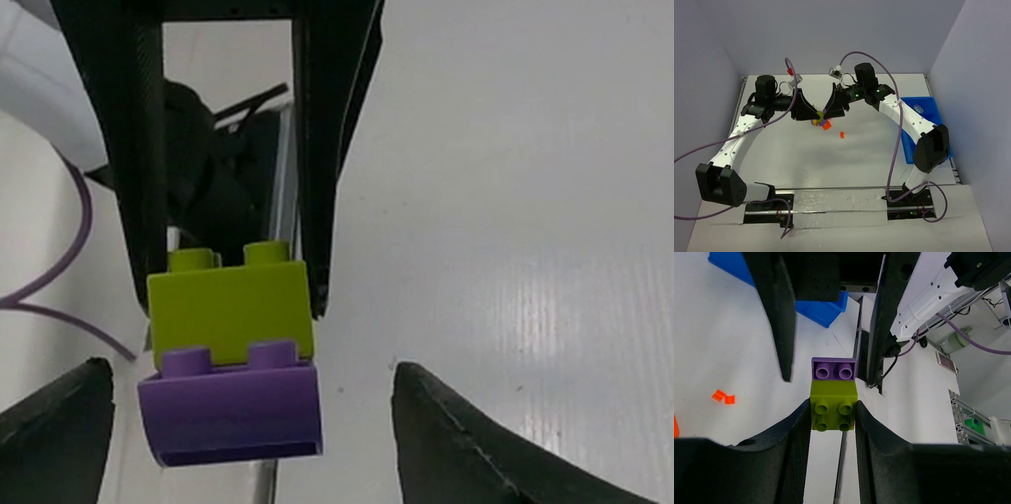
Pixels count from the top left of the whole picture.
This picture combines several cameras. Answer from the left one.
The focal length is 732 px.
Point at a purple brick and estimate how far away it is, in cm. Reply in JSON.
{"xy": [231, 410], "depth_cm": 12.9}
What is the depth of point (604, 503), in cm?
7.7
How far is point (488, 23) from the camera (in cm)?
53.6
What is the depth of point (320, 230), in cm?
14.9
